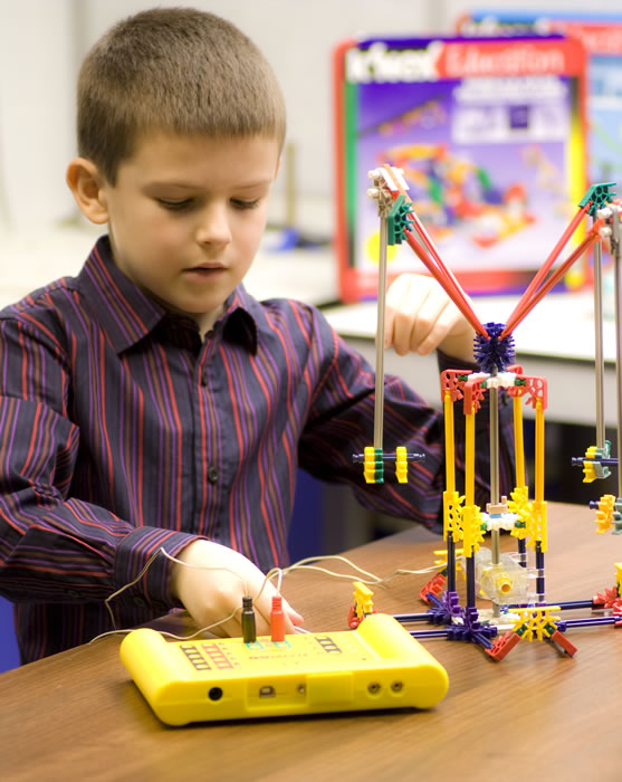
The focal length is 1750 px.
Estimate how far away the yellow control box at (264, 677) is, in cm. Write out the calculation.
Opposite edges: (132, 679), (436, 659)
Physical span ≈ 22.6 cm
Span in the image = √((436 - 132)² + (679 - 659)²) = 305 px
Depth = focal length · physical span / span in the image = 1750 · 22.6 / 305 = 129.7 cm
